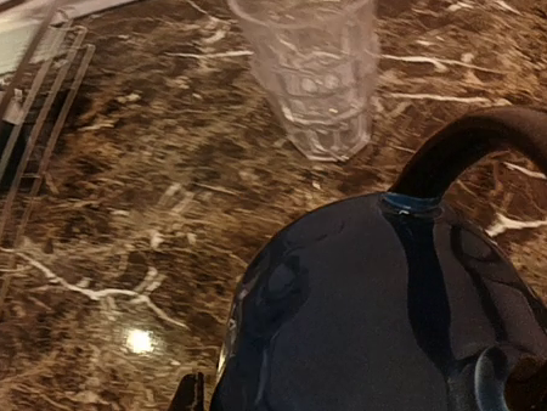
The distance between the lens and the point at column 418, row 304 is 6.6 cm.
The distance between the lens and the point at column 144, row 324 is 29.4 cm.
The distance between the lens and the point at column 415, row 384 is 5.6 cm.
